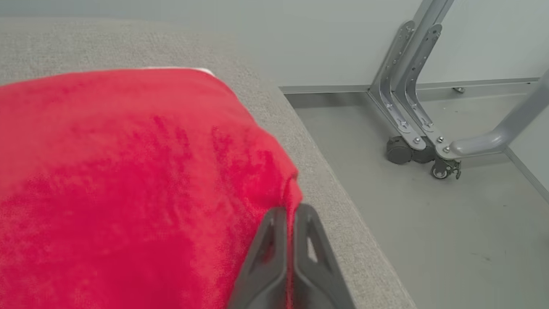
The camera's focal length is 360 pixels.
<question>distance the caster @ (x=423, y=154) and pixel (x=93, y=237)</question>
<answer>Roughly 727mm.</answer>
<question>Which is at less depth: the pale floor @ (x=485, y=241) or pixel (x=476, y=33)?</question>
<answer>The pale floor @ (x=485, y=241).</answer>
<question>Quick one: depth of the caster @ (x=423, y=154)?</question>
<answer>Roughly 747mm.</answer>
